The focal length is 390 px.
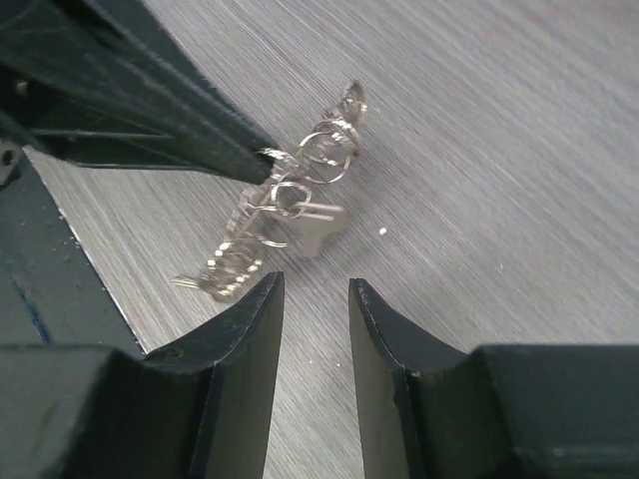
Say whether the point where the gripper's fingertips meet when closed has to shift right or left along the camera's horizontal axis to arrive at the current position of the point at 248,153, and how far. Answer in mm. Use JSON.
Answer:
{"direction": "left", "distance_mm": 24}

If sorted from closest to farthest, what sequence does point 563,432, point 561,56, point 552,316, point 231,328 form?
point 563,432
point 231,328
point 552,316
point 561,56

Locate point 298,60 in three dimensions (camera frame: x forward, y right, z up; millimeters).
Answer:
(321, -19, 148)

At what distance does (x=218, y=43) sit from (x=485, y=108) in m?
0.230

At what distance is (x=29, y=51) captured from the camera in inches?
3.63

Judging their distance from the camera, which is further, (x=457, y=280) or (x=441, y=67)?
(x=441, y=67)

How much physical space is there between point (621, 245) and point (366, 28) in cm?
24.5

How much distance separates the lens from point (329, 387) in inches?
10.13

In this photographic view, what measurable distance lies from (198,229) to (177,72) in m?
0.191

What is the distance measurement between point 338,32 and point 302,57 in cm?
3.7

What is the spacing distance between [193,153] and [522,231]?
0.715 feet

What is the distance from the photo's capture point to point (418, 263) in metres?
0.267

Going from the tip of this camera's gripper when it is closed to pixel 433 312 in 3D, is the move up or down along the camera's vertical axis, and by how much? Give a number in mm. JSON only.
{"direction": "down", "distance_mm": 31}

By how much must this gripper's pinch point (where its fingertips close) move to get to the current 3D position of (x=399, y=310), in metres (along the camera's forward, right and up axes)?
(0.112, 0.055, -0.030)

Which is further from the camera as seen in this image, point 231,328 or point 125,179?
point 125,179

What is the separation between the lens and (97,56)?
10.4 cm

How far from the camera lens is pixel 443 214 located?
0.891 feet

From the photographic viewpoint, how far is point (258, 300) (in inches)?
4.46

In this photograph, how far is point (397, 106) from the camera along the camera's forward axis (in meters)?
0.297

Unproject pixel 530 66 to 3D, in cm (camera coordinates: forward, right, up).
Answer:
(28.7, 15.5, 12.8)

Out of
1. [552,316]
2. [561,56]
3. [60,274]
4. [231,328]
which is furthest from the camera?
[60,274]

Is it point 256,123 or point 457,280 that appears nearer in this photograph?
point 457,280

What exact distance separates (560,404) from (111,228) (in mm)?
340

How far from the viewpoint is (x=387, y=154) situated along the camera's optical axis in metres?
0.289

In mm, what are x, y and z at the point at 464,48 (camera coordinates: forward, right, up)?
(299, 111, 147)

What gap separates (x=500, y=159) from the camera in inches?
10.79

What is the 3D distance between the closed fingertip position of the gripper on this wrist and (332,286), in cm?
12.4
